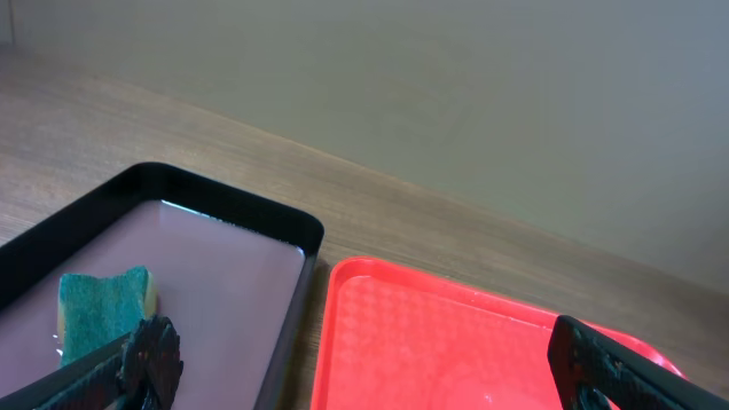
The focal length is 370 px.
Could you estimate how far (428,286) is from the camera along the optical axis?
15.30 inches

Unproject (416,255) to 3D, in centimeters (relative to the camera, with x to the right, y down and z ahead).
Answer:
(6.2, 6.1, 44.6)

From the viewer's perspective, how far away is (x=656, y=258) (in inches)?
26.61

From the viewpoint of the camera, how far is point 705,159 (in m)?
0.580

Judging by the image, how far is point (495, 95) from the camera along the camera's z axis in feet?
1.787

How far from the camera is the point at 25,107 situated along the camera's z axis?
418 millimetres

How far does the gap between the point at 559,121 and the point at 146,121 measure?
0.586 meters

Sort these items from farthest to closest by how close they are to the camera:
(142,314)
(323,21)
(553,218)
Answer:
(553,218)
(323,21)
(142,314)

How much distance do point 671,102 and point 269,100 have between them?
594 millimetres

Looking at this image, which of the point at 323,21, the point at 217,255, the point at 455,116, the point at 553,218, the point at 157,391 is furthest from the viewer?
the point at 553,218

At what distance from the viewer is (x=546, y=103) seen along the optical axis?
54.8cm

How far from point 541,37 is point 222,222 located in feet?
1.553

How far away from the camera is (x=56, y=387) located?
0.062 meters

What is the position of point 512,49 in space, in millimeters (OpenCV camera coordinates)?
(206, -215, 513)

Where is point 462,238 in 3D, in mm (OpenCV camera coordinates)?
(137, 48, 522)

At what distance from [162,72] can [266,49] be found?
0.164 meters

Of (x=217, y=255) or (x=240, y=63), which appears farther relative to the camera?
(x=240, y=63)

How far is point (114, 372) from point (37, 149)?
1.354 feet

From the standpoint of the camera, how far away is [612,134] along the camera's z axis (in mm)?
566

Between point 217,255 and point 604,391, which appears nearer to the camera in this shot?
point 604,391

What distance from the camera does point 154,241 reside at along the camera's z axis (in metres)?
0.318

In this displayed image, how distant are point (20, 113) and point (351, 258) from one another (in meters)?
0.396
